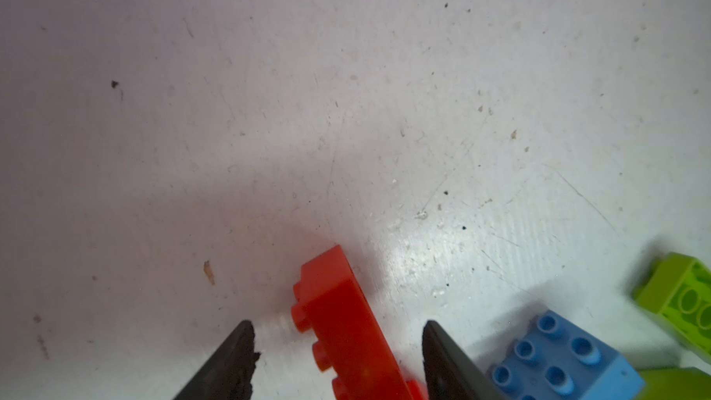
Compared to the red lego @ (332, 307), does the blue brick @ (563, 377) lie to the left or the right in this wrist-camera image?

right

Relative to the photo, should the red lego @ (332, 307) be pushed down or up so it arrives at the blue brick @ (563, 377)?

down

